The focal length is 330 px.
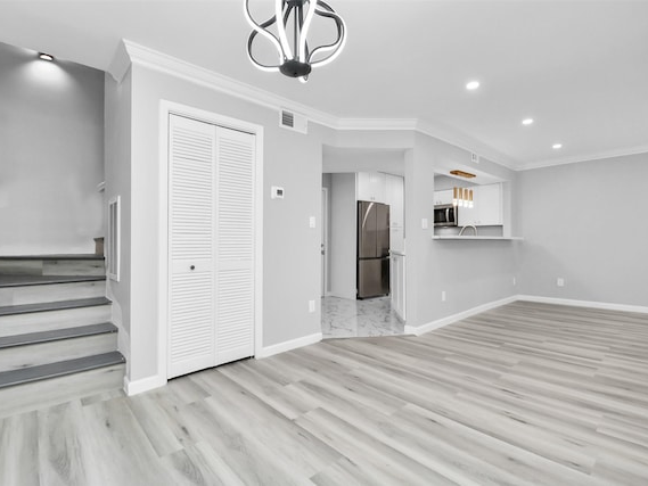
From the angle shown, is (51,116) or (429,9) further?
(51,116)

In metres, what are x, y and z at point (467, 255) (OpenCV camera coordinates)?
(2.10, 0.18, 4.93)

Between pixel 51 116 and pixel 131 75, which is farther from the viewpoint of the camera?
pixel 51 116

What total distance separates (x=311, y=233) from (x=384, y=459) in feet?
7.46

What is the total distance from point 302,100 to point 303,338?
2.44m

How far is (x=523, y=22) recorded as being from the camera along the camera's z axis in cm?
217

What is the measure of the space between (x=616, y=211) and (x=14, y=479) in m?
7.48

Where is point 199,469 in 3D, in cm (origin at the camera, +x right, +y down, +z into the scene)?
(-61, 110, 159)

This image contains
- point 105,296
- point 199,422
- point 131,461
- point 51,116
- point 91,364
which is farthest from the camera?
point 51,116

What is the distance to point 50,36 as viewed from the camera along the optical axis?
2227 millimetres

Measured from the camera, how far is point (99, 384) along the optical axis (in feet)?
7.67

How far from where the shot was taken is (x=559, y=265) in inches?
236

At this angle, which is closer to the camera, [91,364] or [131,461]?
[131,461]

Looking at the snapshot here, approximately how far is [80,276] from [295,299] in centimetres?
219

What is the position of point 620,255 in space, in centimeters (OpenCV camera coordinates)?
(472, 20, 544)

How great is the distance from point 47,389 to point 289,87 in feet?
9.77

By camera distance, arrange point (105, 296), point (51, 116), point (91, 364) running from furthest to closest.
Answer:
1. point (51, 116)
2. point (105, 296)
3. point (91, 364)

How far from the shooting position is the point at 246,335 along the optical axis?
119 inches

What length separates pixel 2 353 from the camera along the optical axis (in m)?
2.18

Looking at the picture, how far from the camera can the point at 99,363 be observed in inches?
93.6

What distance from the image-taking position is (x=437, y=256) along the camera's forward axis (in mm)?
4331

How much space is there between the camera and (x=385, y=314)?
5.01 m

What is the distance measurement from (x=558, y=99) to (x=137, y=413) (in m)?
4.59
